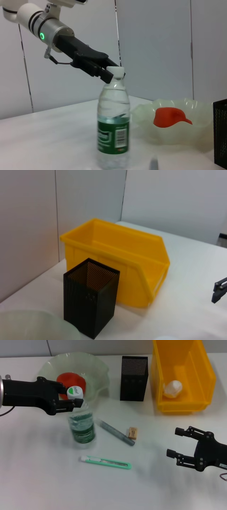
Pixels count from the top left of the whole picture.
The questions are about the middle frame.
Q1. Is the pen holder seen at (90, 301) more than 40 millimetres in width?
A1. yes

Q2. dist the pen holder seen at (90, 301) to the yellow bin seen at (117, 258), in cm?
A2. 10.0 centimetres

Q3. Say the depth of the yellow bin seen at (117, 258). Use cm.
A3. 40.6 centimetres

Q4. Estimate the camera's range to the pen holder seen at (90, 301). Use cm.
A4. 34.8 centimetres

